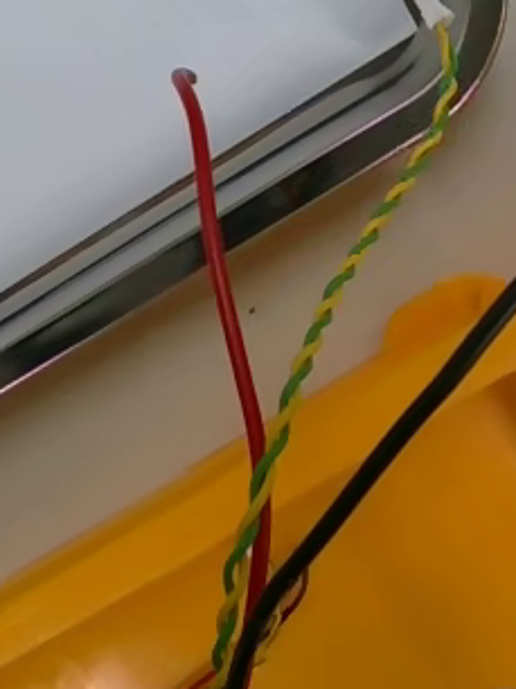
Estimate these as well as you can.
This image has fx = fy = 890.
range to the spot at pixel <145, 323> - 11.5 inches
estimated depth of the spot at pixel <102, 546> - 9.6 inches
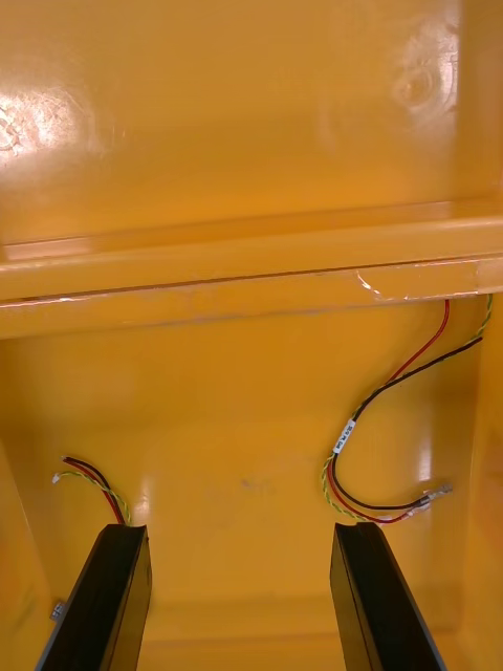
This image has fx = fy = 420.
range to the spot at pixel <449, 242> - 6.3 inches
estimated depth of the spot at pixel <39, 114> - 8.1 inches
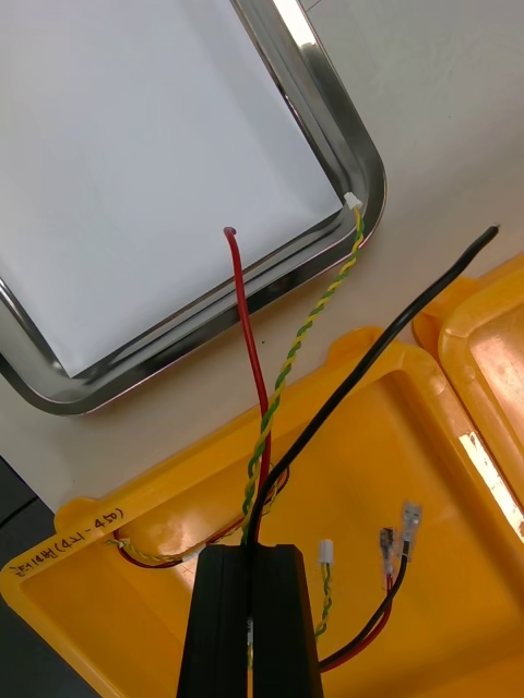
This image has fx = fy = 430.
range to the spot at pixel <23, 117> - 9.9 inches
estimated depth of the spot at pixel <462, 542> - 12.8 inches
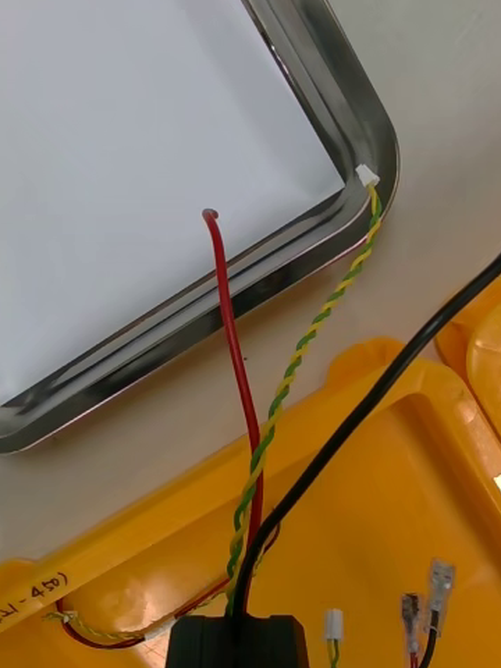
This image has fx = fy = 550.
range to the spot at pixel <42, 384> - 11.3 inches
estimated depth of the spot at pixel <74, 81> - 10.1 inches
